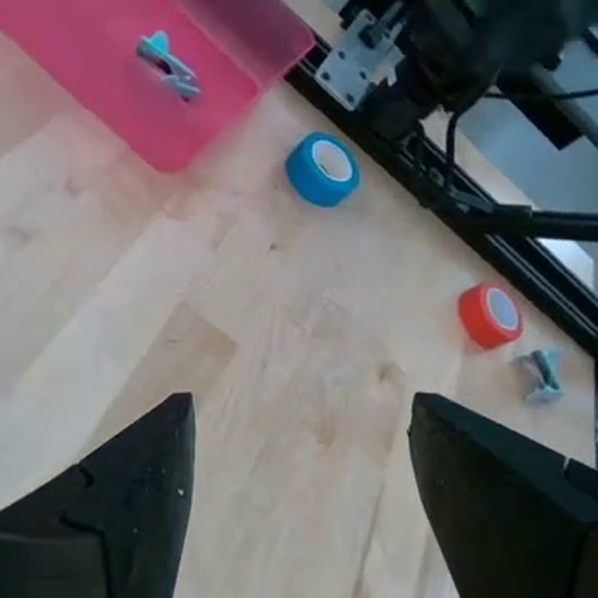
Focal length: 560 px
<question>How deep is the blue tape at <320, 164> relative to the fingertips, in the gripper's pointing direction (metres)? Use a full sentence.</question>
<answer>Counting only the direction the gripper points, the blue tape at <320, 164> is ahead of the jaw tips by 0.376 m.</answer>
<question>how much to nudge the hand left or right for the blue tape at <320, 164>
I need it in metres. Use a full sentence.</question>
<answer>The side offset from the fingertips to the blue tape at <320, 164> works out to 0.049 m right.</answer>
